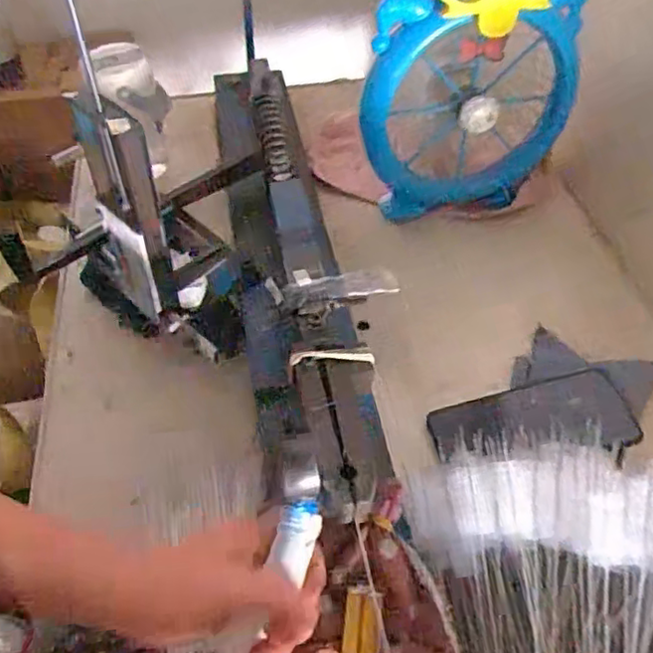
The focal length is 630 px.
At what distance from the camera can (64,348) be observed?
63.4 cm

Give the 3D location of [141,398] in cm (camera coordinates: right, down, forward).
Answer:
(-18.2, 7.0, 61.0)

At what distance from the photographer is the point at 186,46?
149.1 cm

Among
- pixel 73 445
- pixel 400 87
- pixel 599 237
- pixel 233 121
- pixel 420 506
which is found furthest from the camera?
pixel 233 121

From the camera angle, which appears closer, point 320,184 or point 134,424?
point 134,424

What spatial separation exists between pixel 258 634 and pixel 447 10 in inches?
21.03

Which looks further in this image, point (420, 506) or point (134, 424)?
point (134, 424)

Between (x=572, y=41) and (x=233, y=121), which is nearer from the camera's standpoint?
(x=572, y=41)

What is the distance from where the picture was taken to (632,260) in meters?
0.689

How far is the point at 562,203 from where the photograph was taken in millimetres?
733

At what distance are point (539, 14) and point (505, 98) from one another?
96 mm

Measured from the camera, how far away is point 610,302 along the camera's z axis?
0.669m

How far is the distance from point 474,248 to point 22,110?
91.5 cm

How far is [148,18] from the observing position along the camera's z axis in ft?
4.572

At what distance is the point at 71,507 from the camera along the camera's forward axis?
1.749 ft

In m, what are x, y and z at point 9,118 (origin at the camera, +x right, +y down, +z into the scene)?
(-0.618, -0.405, 1.170)

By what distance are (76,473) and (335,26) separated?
1.198 metres

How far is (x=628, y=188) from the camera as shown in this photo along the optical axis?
693mm

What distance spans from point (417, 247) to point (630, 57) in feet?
0.957

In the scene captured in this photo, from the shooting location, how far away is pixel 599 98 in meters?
0.701

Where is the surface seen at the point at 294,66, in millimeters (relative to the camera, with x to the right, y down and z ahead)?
(-77, -619, 1472)

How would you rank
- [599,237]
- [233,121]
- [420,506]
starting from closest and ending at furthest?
[420,506]
[599,237]
[233,121]

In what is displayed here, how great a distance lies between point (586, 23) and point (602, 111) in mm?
94
